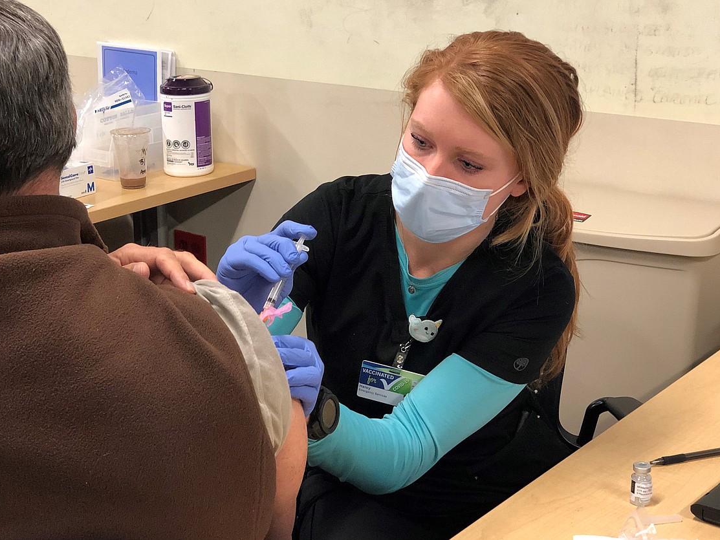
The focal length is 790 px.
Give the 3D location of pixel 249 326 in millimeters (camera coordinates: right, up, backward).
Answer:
(-108, -55, -766)

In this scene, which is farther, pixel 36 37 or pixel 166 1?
pixel 166 1

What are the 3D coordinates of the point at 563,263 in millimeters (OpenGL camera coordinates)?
(358, 11, -1386)

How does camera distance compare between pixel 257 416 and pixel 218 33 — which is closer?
pixel 257 416

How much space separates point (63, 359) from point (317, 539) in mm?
838

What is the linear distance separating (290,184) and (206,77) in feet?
1.45

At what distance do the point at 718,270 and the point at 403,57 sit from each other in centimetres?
100

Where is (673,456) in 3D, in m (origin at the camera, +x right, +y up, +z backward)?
(0.44, -0.27, -1.12)

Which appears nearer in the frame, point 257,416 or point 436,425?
point 257,416

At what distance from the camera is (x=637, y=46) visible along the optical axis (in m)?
1.82

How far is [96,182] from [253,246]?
1298 millimetres

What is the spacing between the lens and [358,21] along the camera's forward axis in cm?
222

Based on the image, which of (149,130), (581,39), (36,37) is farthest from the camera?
(149,130)

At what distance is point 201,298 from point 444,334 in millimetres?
681

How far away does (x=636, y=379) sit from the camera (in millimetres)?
1743

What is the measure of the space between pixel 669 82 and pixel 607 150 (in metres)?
0.21

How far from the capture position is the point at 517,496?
3.44 ft

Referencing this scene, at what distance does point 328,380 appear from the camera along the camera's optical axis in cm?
146

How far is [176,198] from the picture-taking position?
7.55 feet

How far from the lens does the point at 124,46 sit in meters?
2.63

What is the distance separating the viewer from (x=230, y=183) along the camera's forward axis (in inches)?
97.5

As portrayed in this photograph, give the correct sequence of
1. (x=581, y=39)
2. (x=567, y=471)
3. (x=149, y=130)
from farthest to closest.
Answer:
(x=149, y=130)
(x=581, y=39)
(x=567, y=471)

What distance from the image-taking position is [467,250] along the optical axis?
1.41 metres
